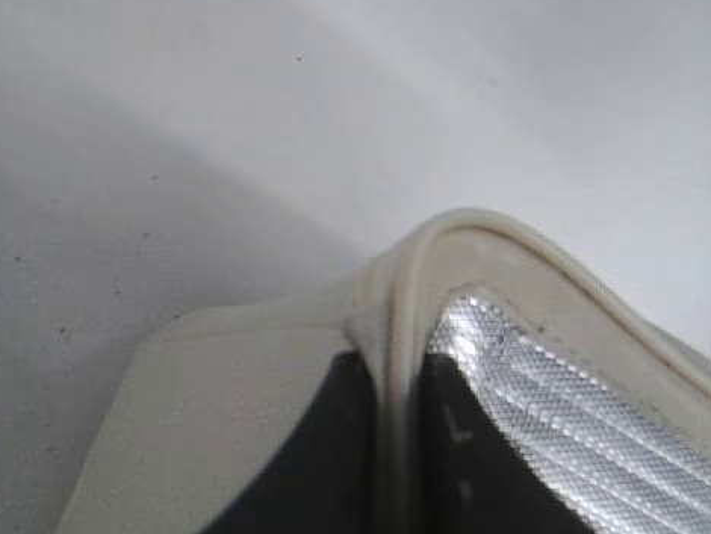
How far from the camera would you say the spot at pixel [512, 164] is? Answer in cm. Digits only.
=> 32.9
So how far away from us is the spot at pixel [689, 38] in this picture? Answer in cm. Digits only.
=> 40.9
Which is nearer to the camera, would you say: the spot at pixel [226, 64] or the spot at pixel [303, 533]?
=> spot at pixel [303, 533]
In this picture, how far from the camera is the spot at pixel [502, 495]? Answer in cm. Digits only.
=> 8.0
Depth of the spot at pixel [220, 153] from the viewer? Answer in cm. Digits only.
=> 26.6
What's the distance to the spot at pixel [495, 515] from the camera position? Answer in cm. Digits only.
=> 7.6
